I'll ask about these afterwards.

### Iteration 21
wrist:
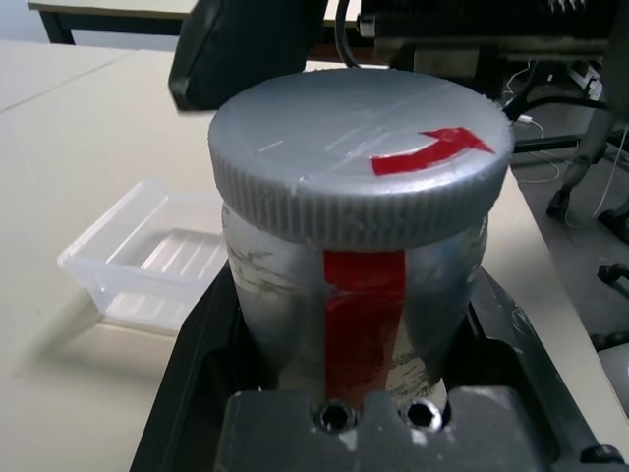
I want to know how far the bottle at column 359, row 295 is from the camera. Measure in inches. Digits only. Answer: 2.5
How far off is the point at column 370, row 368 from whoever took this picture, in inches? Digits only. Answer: 3.0
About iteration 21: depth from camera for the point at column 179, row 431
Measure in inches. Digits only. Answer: 2.5

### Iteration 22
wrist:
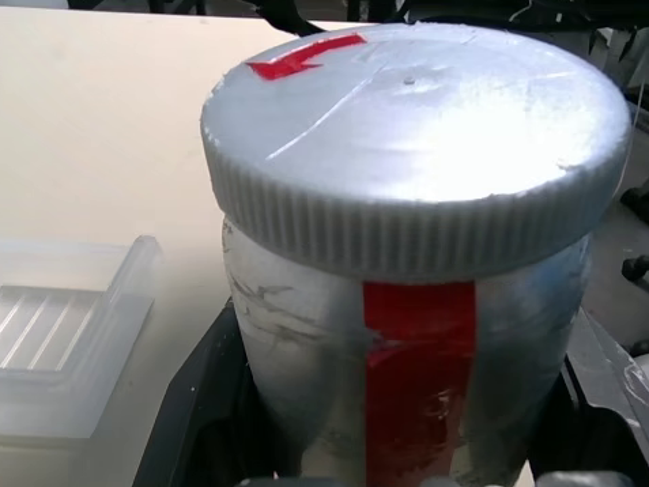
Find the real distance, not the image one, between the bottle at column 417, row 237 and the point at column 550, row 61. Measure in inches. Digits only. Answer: 1.5
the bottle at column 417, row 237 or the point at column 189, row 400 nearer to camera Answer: bottle at column 417, row 237
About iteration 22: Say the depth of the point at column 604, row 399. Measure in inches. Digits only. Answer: 2.9

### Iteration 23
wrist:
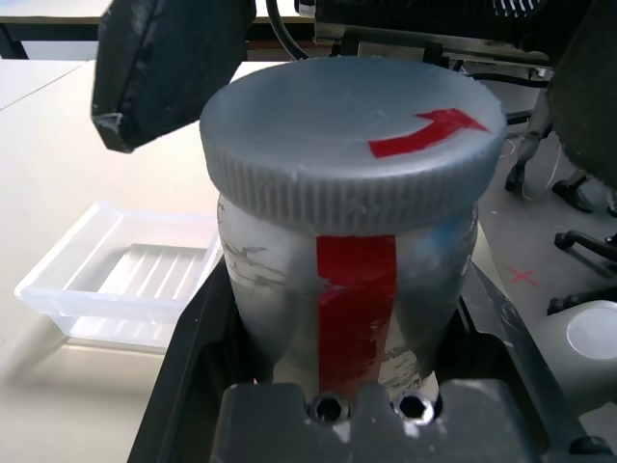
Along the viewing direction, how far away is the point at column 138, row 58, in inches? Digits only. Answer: 2.7
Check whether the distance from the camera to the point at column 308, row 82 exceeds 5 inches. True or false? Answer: False
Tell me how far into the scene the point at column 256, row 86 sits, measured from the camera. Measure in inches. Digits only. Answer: 3.0

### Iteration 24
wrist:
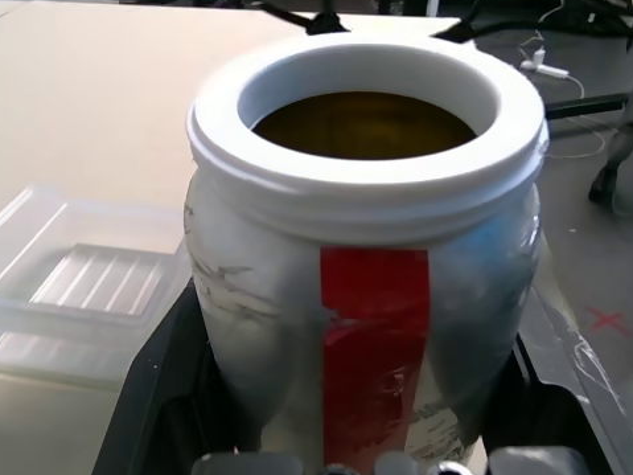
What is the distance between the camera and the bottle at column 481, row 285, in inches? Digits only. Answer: 2.9
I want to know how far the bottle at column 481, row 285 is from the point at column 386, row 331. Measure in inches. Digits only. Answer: 0.6
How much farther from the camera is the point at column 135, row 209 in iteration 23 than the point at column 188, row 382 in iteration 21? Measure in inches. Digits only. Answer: 10.3
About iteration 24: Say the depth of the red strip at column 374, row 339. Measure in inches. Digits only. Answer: 2.8

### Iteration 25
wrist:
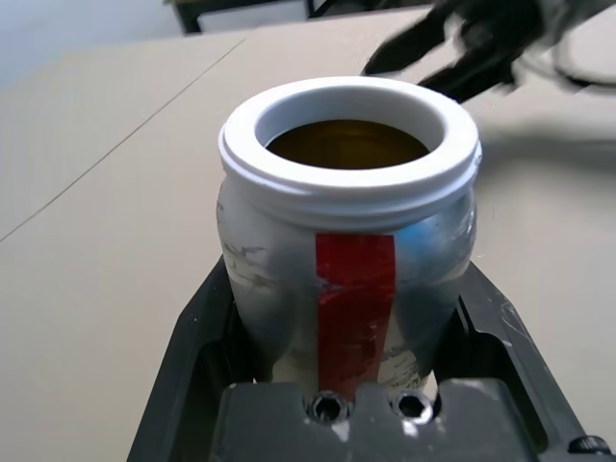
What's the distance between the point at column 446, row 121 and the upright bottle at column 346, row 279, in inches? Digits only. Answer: 1.4
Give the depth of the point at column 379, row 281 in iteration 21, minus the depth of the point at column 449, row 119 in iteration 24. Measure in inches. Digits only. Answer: -1.3

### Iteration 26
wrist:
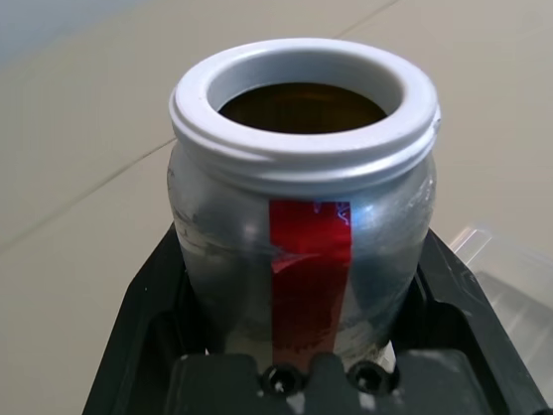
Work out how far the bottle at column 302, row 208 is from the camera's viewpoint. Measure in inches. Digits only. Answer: 2.5
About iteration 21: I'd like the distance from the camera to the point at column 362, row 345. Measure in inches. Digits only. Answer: 2.8
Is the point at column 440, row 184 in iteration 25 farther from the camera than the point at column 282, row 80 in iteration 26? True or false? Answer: False
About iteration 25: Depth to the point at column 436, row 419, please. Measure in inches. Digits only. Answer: 2.3
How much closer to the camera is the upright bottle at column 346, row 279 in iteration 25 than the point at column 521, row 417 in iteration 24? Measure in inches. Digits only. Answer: 1.0
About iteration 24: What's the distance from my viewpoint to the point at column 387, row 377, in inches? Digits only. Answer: 3.0
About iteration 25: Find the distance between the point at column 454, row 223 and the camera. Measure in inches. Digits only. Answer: 2.7
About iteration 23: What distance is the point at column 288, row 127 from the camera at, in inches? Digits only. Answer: 2.4
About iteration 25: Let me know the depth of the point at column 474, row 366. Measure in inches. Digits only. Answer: 3.2
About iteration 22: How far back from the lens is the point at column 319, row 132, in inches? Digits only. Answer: 2.5
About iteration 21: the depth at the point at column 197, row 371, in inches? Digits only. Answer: 2.9
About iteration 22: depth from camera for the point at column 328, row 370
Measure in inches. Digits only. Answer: 2.7
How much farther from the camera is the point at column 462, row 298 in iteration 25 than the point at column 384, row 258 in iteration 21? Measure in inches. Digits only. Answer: 0.9
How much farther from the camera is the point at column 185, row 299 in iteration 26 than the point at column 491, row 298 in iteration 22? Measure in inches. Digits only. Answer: 0.8
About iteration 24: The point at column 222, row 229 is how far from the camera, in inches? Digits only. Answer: 3.0
